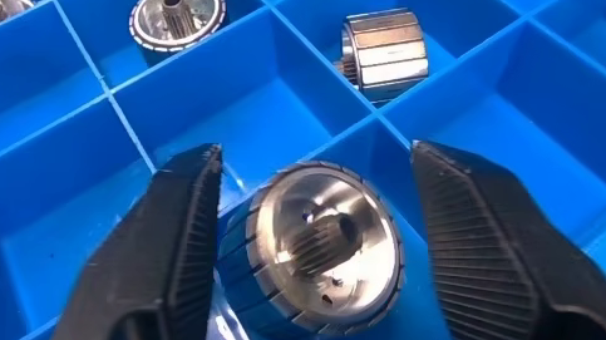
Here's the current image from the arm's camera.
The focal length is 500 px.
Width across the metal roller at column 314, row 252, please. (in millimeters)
44 millimeters
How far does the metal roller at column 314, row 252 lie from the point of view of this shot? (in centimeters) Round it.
11 centimeters
